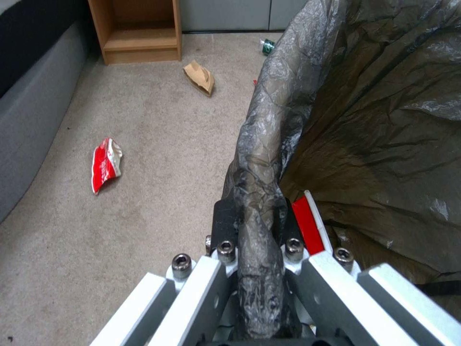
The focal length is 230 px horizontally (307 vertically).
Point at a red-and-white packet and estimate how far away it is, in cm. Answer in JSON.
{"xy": [108, 154], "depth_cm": 75.6}
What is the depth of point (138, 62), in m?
1.219
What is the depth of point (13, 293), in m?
0.547
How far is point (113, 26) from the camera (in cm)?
129.2
